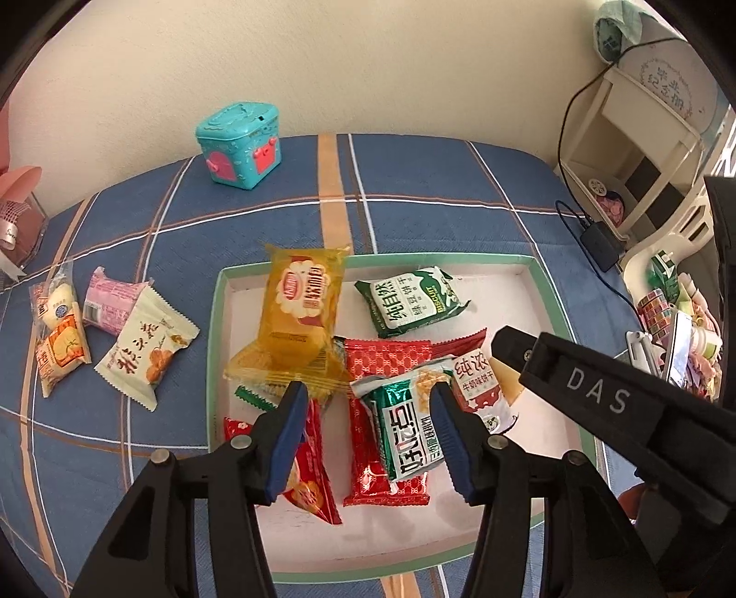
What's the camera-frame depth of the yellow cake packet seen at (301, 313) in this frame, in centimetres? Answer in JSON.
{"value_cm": 14.9}
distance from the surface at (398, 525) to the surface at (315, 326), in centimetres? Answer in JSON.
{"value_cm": 15.2}
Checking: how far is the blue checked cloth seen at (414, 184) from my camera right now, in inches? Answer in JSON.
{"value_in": 12.0}
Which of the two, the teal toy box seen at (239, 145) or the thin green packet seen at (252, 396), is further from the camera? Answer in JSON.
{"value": "teal toy box"}
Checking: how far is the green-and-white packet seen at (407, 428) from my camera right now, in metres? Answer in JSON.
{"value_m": 0.148}
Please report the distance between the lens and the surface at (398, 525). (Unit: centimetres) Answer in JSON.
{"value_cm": 16.1}
